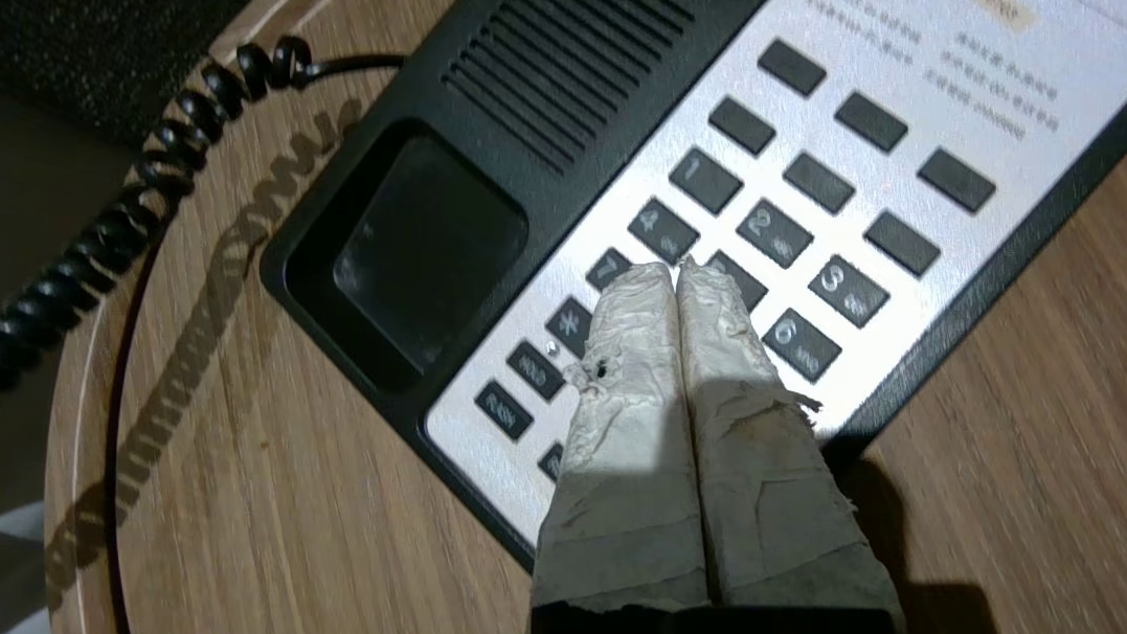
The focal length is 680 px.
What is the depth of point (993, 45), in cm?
14.7
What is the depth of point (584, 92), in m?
0.171
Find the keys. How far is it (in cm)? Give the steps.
Pixel: (780, 230)
Opposite edges: (748, 214), (800, 253)
Span in the image = sqrt((800 - 748)^2 + (253 - 214)^2) = 65 px
Real span: about 1.5 cm
Depth = focal length * real span / span in the image = 680 * 1.5 / 65 = 15.7 cm
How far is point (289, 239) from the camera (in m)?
0.187
